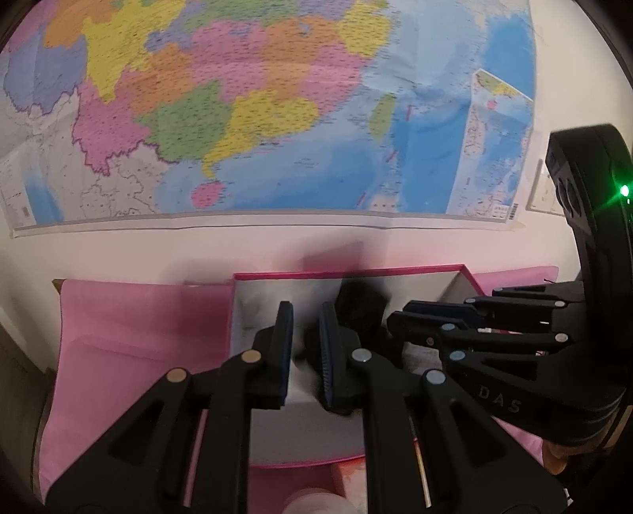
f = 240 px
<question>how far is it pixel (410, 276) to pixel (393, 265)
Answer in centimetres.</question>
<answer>Approximately 3.9 centimetres</answer>
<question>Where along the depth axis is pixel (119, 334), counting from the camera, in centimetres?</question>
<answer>Approximately 25.8 centimetres</answer>
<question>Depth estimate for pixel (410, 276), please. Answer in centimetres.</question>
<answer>Approximately 26.3 centimetres</answer>
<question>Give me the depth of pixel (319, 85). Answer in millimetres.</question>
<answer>Approximately 176 millimetres</answer>
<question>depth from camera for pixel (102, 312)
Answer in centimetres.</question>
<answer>Approximately 25.6 centimetres</answer>
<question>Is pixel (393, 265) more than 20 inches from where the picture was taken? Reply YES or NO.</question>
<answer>NO</answer>
